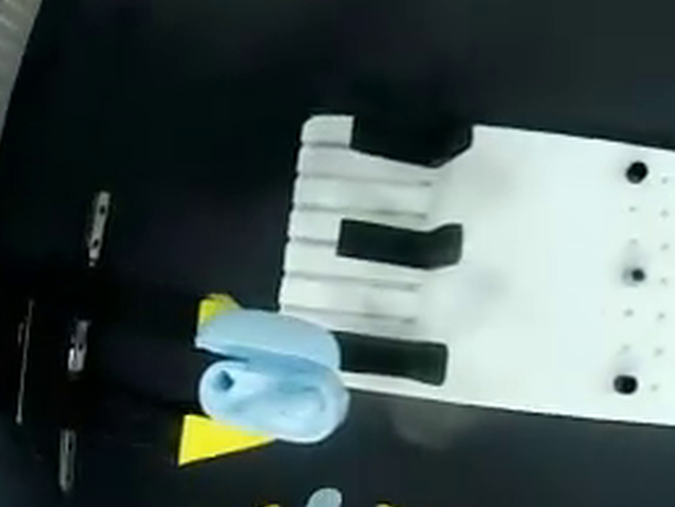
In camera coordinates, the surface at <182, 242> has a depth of fourteen inches.
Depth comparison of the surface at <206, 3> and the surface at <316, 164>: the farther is the surface at <206, 3>.
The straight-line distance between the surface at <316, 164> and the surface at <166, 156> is four inches.
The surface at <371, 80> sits thirteen inches from the camera.
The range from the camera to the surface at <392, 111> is thirteen inches.
